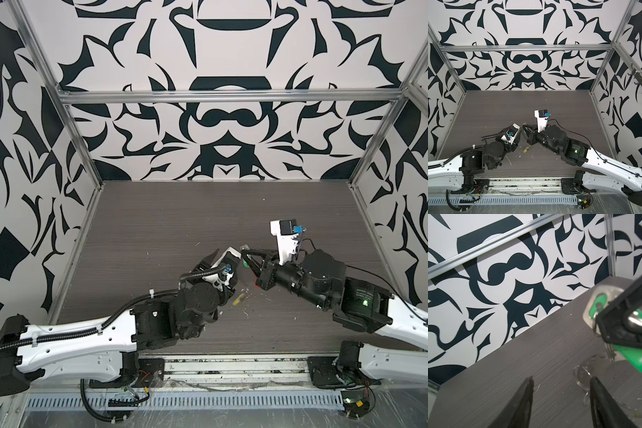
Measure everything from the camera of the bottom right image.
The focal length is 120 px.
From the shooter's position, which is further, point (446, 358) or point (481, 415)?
point (446, 358)

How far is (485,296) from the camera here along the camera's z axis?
2.049 feet

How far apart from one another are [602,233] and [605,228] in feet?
0.100

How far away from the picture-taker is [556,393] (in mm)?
378

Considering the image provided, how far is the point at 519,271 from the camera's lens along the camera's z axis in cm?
61.3

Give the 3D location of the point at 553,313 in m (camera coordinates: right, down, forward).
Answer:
(0.116, -0.041, 0.707)

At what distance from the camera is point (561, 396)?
0.363m

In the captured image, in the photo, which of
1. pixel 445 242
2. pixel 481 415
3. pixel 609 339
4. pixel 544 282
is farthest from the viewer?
pixel 544 282

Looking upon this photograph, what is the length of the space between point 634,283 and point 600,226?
822mm

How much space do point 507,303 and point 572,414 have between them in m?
0.529

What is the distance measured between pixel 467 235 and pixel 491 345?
489 mm

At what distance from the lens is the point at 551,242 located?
23.24 inches

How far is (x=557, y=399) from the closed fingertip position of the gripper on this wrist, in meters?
0.326

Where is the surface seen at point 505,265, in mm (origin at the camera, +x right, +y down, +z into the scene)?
(-130, -242, 589)

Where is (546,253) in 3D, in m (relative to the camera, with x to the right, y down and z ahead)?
(0.061, -0.326, 0.606)

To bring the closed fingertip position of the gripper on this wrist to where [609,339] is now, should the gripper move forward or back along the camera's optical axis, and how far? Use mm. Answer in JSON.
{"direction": "back", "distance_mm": 38}

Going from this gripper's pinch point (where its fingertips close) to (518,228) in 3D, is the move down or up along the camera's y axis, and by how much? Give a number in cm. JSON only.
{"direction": "up", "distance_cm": 40.7}

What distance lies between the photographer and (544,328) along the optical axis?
64.5cm

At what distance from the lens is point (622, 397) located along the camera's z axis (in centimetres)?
27.7

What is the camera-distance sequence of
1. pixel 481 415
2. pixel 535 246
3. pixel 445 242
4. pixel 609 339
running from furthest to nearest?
pixel 535 246 > pixel 445 242 > pixel 481 415 > pixel 609 339

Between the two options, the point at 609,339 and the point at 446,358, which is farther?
the point at 446,358

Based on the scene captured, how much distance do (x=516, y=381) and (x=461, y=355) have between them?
376 millimetres

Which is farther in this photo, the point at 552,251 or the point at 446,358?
the point at 446,358

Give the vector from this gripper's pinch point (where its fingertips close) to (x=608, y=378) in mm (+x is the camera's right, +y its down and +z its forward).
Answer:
(197, 113, 229)

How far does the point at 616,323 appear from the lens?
5.2 centimetres

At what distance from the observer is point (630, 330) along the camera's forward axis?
0.158 ft

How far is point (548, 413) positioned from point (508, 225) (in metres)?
0.663
